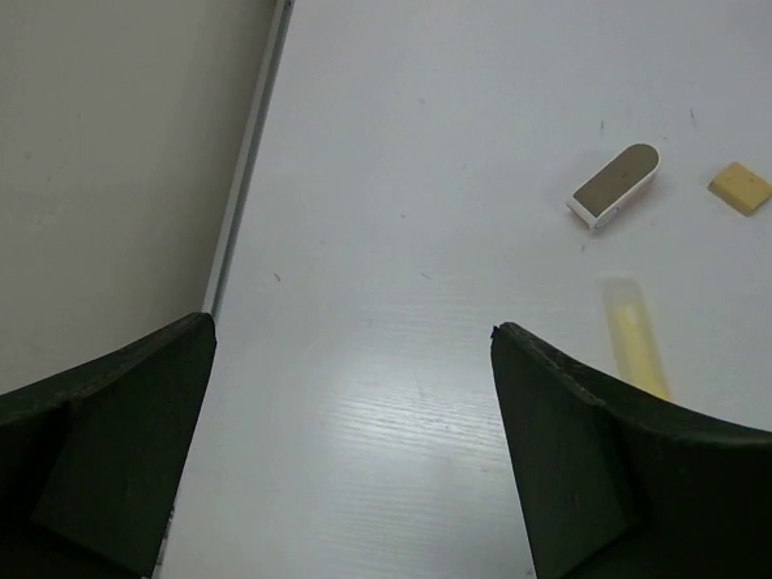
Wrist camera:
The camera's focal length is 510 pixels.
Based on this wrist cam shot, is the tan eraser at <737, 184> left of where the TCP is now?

nope

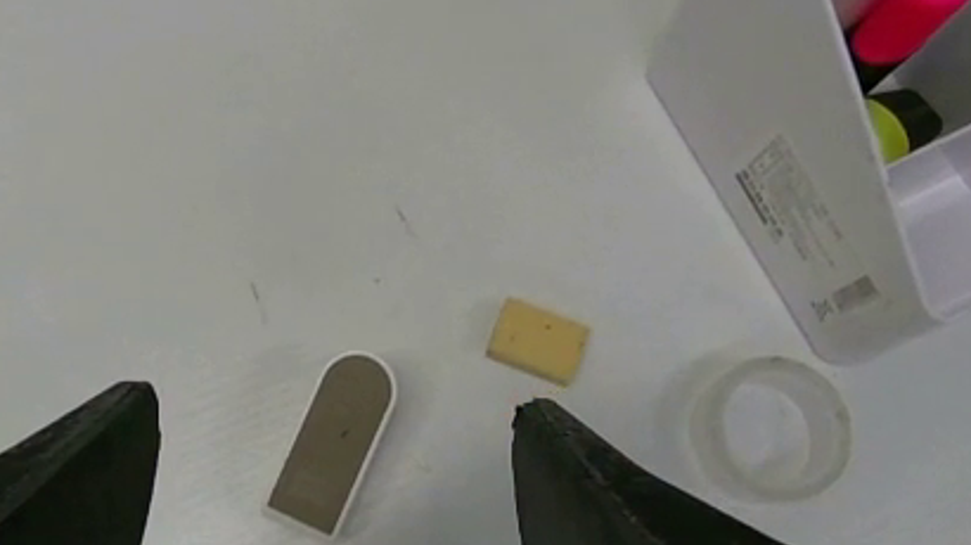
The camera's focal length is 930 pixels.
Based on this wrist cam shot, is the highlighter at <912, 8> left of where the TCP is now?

nope

